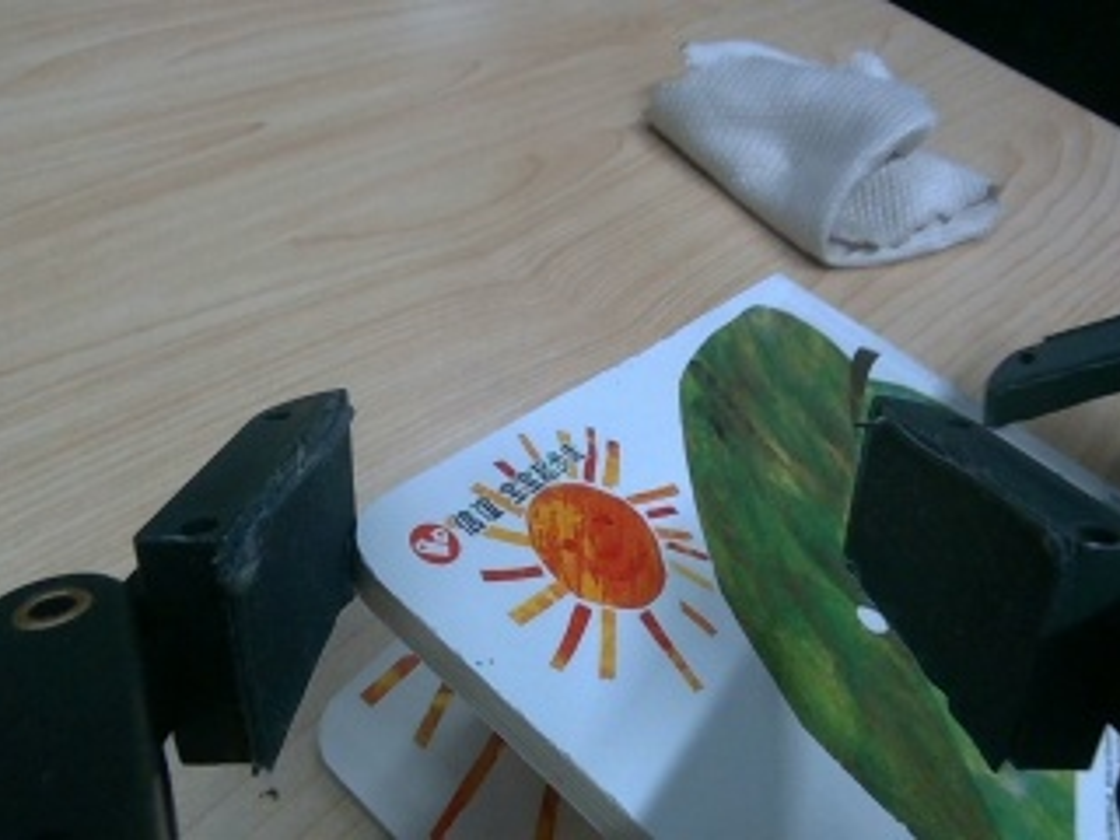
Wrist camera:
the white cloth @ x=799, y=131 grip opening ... 69mm
